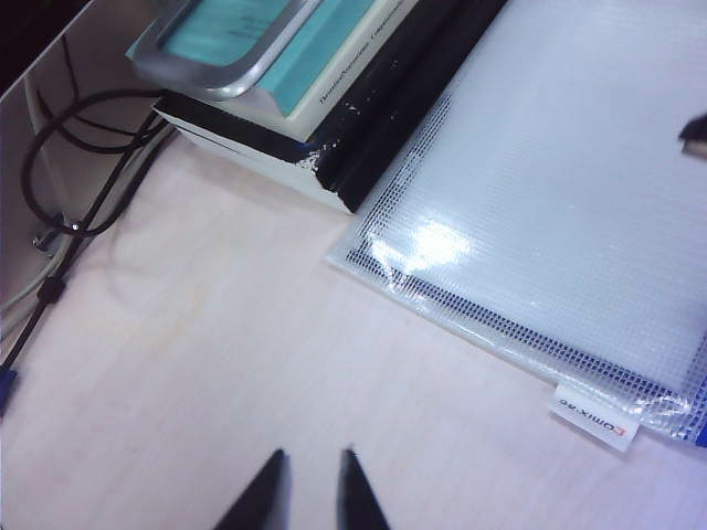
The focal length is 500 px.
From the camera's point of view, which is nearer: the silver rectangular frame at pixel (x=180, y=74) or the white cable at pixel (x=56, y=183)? silver rectangular frame
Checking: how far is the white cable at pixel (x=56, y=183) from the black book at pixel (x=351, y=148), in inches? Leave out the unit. 11.2
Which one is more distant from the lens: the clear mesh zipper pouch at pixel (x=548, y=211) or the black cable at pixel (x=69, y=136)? black cable
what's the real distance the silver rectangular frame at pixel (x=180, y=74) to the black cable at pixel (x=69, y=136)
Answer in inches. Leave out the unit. 5.9
